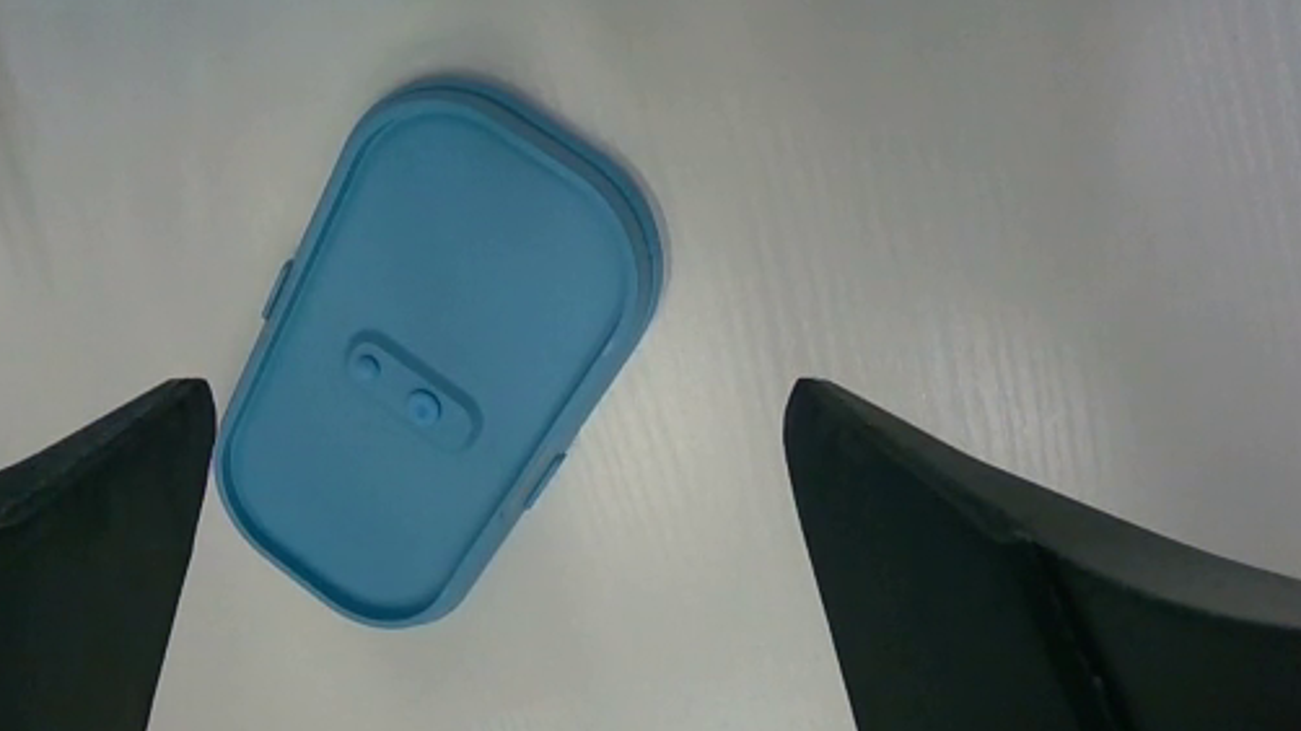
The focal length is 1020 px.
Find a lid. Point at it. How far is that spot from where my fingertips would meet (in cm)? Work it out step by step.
Where the fingertips would meet: at (495, 403), depth ≈ 14.9 cm
Lid: at (441, 351), depth ≈ 30.1 cm
Forward = object depth − fingertip depth = 30.1 − 14.9 = 15.2 cm
Right of the fingertips ≈ -1.8 cm
Down from the fingertips ≈ 0.5 cm
Total distance = √(forward² + right² + down²) = √(15.2² + (-1.8)² + 0.5²) = 15.3 cm
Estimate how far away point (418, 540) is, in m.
0.327
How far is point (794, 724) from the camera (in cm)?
30.3
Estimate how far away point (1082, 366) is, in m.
0.243
